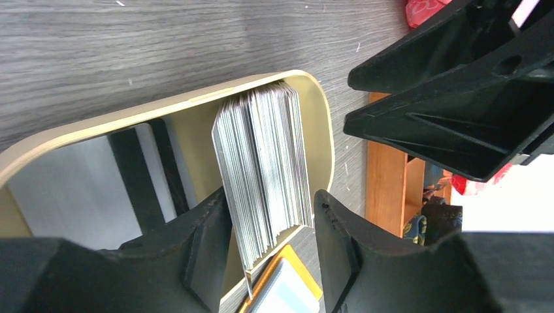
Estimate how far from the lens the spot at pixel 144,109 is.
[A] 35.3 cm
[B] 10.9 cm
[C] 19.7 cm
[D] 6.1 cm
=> B
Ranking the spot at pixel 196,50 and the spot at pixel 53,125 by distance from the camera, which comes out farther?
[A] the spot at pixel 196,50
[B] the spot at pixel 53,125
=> A
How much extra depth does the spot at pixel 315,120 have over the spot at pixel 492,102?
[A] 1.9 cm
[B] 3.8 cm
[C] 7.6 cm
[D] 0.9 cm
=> C
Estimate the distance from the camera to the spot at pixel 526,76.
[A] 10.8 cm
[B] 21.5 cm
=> A
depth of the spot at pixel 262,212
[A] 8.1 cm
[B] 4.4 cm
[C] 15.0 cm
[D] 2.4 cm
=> C
